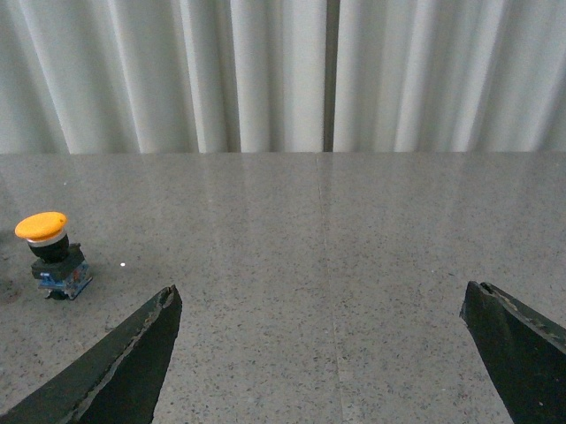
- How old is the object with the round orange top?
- The photo doesn't show how old it is, so I can't tell.
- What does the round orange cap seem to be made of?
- It looks like it is made of plastic.
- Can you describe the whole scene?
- A small object with a round orange top and a dark body sits on the left side of a grey speckled surface. Behind the surface is a pale wall or curtain with vertical folds or panels. Two dark gripper fingers reach in from the lower left and lower right, and most of the surface is empty.
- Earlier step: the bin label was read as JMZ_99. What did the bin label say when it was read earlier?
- The bin label was read as JMZ_99.
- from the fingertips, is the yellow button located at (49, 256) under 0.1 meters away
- No.
